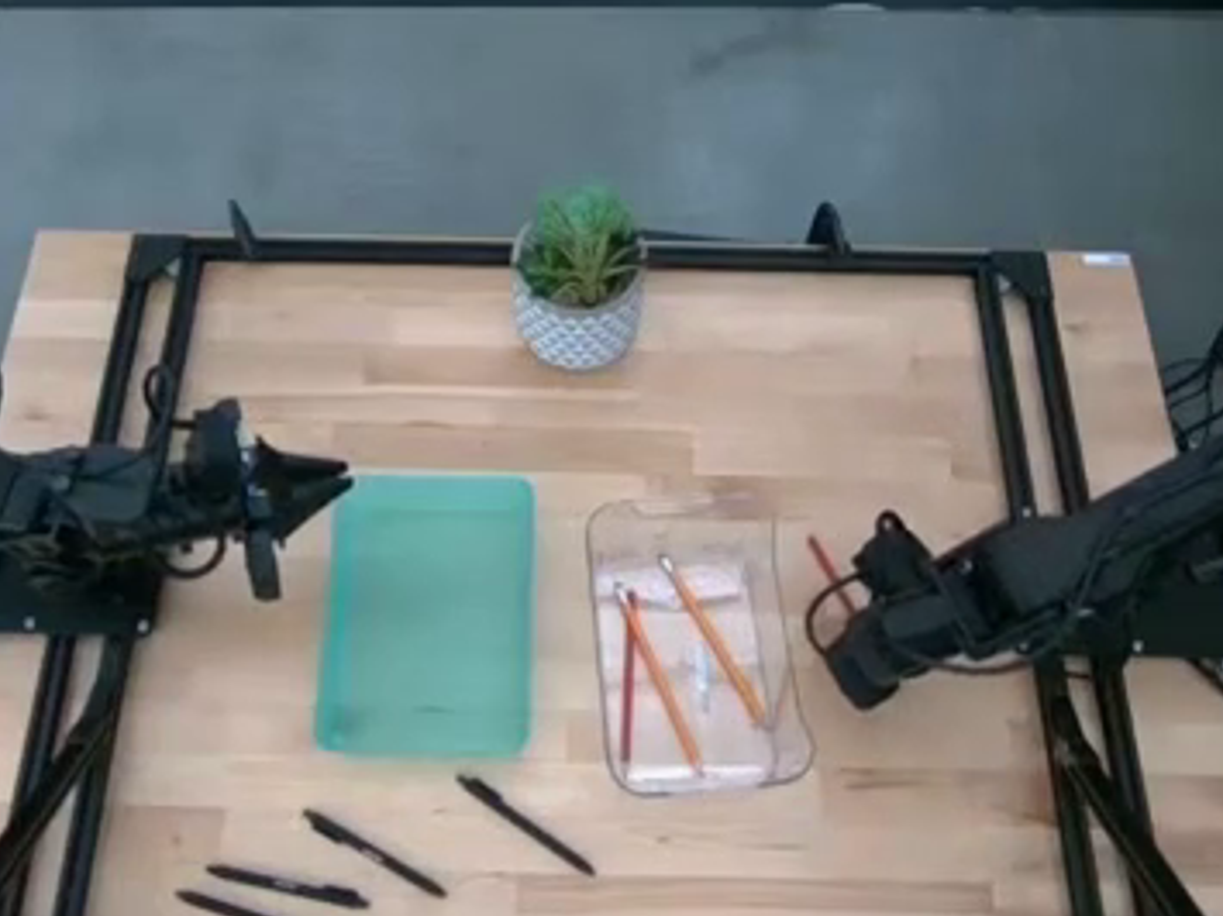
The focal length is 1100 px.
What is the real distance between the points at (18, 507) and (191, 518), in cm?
12.6
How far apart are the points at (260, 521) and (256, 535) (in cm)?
2.6
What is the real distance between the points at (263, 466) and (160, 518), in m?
0.092
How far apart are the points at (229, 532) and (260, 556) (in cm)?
6.8
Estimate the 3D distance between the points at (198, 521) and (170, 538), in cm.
2.5
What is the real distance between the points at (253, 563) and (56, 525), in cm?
14.7
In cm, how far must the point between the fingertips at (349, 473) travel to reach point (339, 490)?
1.9
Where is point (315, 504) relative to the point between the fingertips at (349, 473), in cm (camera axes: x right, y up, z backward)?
-2.5, -2.5, 1.9
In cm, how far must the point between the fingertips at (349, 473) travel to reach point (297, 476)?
4.3
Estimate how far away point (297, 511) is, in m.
0.912
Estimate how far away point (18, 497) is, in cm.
84.0
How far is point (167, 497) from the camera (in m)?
0.863
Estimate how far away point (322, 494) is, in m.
0.909
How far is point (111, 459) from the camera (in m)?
0.792
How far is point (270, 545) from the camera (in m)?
0.841
